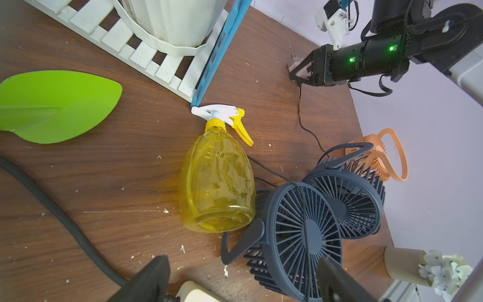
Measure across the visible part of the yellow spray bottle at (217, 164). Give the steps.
True size ~ 17.4 cm
Edge pixels: (217, 104), (217, 232)
Apparent size = 232 - 104 = 128 px
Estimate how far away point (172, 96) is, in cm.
25.4
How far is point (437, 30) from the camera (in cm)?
23.4
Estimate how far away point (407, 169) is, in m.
0.448
